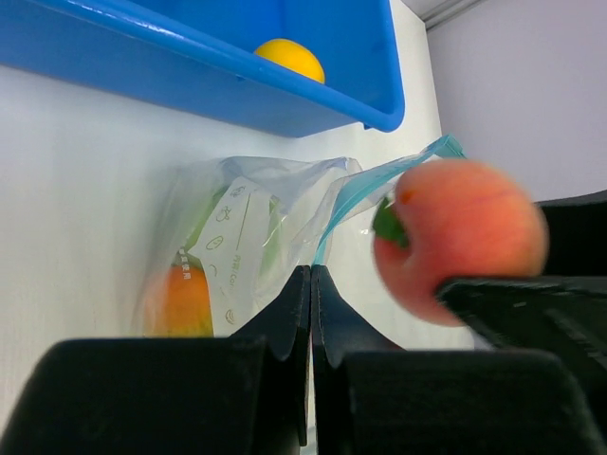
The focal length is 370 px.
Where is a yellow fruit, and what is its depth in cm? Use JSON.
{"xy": [281, 51], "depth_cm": 34.1}
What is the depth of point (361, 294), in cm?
47.5
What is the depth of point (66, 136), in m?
0.265
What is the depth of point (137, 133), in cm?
30.3
